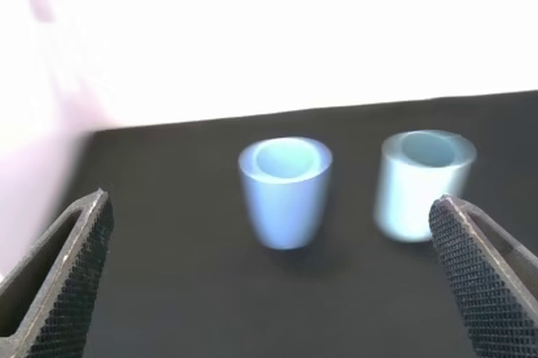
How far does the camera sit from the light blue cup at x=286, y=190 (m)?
About 0.400 m
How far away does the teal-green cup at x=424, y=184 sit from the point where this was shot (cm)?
About 39.6 cm
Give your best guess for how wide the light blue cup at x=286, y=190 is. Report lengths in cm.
About 8.1 cm
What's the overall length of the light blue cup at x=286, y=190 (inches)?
About 4.7 in
